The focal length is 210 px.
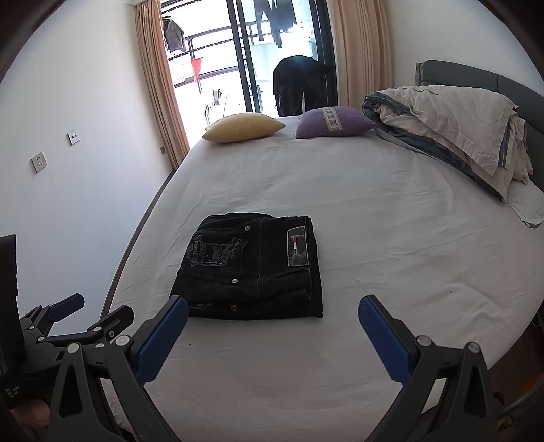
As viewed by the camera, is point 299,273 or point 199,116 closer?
point 299,273

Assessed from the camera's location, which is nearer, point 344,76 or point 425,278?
point 425,278

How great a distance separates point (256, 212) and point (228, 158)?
17.53 inches

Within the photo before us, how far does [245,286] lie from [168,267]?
209 mm

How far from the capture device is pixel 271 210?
54.4 centimetres

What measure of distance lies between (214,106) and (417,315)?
3.25 meters

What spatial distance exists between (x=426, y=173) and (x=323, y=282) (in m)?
0.70

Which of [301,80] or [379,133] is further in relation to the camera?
[301,80]

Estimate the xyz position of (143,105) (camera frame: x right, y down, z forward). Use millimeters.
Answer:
(-1327, -1342, 1520)

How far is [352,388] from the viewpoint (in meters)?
0.23

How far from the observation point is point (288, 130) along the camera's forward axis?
3.699ft

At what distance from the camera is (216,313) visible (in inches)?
12.47

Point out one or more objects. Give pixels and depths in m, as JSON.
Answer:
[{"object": "yellow pillow", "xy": [243, 126], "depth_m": 0.993}, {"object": "pants", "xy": [252, 269], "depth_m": 0.366}, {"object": "purple pillow", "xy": [335, 122], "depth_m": 0.946}]

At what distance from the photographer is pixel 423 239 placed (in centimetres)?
40.9

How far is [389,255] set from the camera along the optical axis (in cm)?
38.7

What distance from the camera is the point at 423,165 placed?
70.7 centimetres

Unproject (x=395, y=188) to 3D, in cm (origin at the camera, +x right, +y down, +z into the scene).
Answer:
(39.9, -15.7, 58.4)

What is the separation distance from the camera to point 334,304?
0.33 metres
